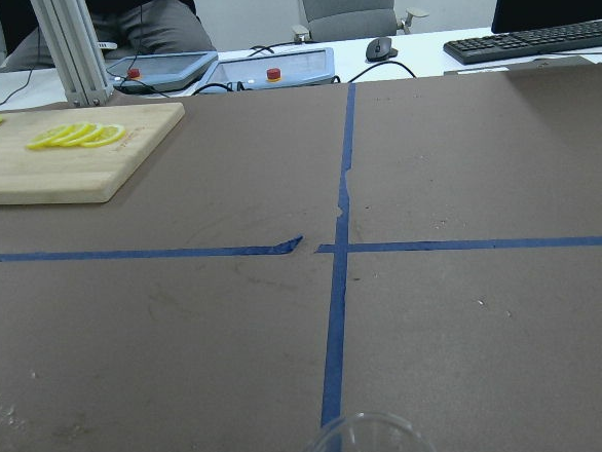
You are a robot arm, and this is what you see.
Query: how far away is the point at (126, 16) from the camera in this shot
A rough figure will do.
Result: 159 cm.
Query: how far away is the point at (375, 144) from the camera in this shot
A rough figure will do.
Result: 52 cm.
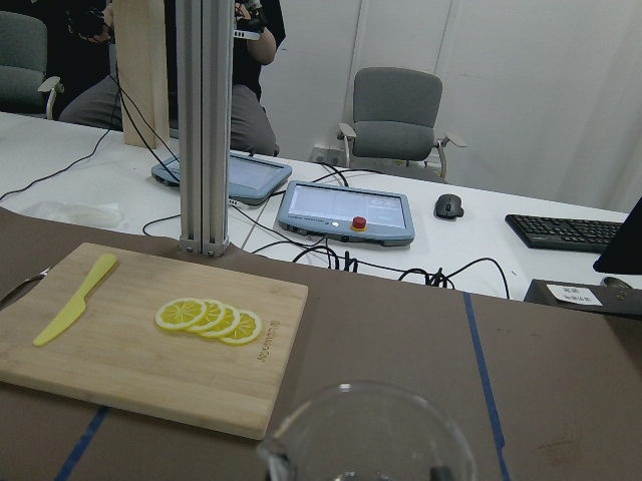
Query: how far away is the point at (150, 35) from the camera in this shot
A rough figure will do.
Result: 118 cm.
Query: how far away is the point at (32, 69) from the camera in this shot
A rough figure will do.
Result: 229 cm.
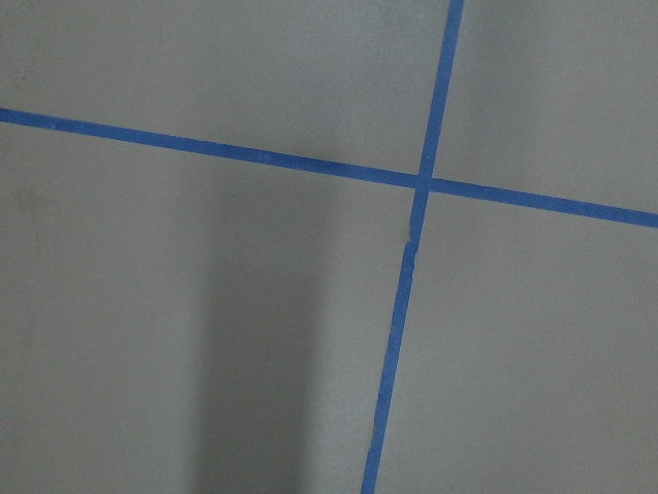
Query: how far away is the point at (543, 241) from the camera in this shot
A rough figure will do.
Result: 35 cm.
Query: how far away is the point at (250, 269) from the camera in this shot
A rough figure will do.
Result: 36 cm.
